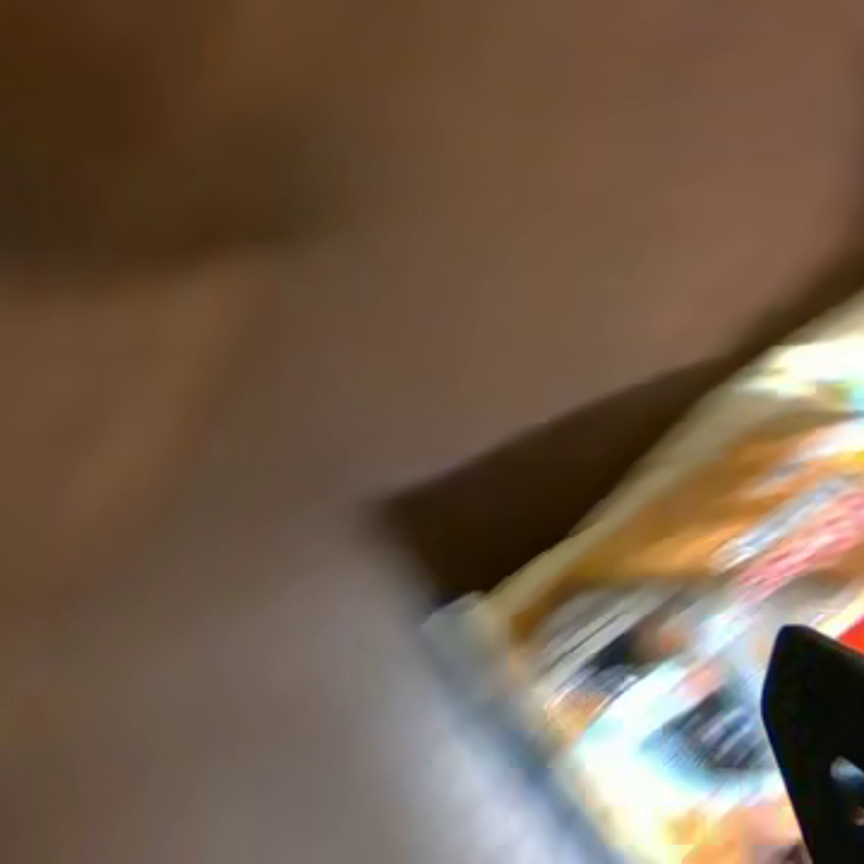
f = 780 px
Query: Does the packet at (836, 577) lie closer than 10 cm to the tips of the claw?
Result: No.
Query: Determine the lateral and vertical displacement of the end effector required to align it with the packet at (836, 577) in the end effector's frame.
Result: 11.4 cm right, 3.6 cm down.
